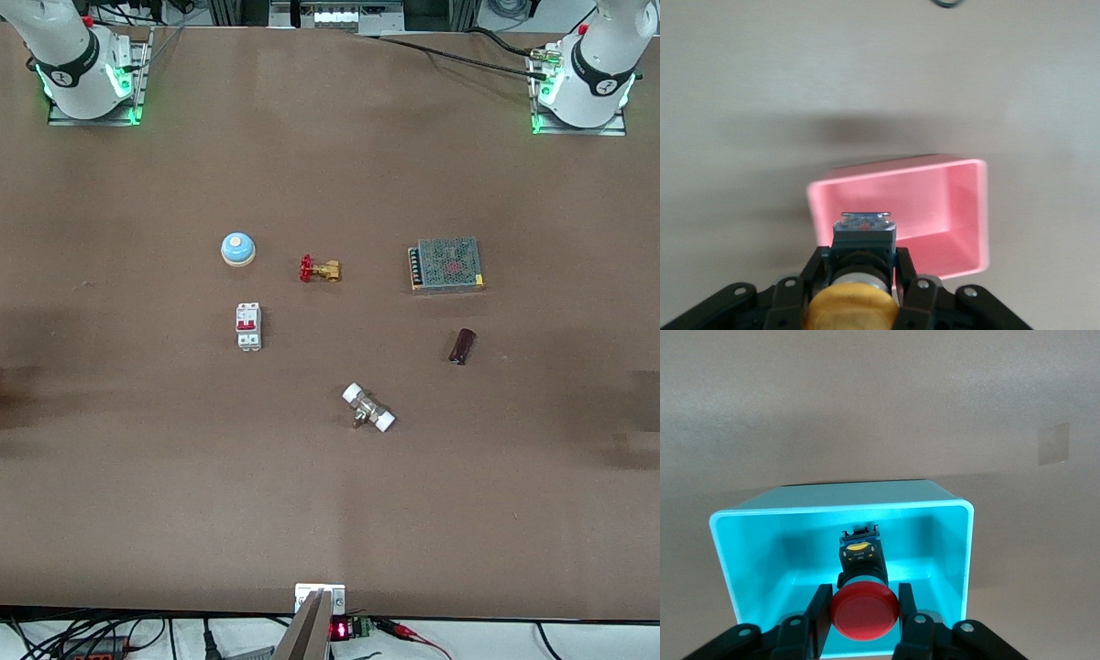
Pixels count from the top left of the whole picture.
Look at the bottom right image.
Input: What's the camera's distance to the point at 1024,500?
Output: I'd estimate 0.218 m.
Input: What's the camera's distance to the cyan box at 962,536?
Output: I'd estimate 0.157 m.
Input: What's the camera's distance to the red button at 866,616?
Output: I'd estimate 0.140 m.
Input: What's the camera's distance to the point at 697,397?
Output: I'd estimate 0.185 m.
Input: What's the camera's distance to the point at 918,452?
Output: I'd estimate 0.203 m.
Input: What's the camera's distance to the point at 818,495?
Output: I'd estimate 0.168 m.
